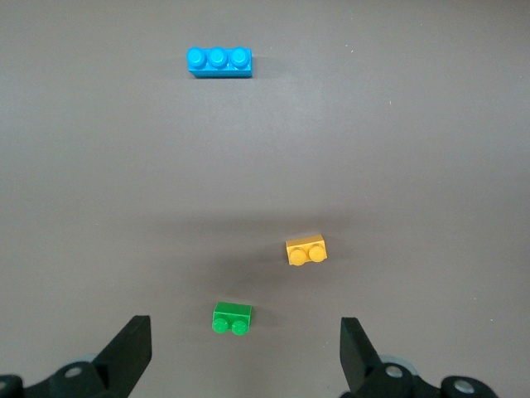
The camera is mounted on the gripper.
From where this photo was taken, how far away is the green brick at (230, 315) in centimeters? 53.9
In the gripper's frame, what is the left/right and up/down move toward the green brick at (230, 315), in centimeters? 5.3 left and 16.0 down
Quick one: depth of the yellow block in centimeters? 51.0
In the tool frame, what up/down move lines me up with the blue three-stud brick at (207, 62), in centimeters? 24.1 up
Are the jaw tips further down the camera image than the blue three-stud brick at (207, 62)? yep
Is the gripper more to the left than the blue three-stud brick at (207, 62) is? nope
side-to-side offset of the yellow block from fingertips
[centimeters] 7.2 right
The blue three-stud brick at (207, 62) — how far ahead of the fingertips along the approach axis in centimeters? 33.0
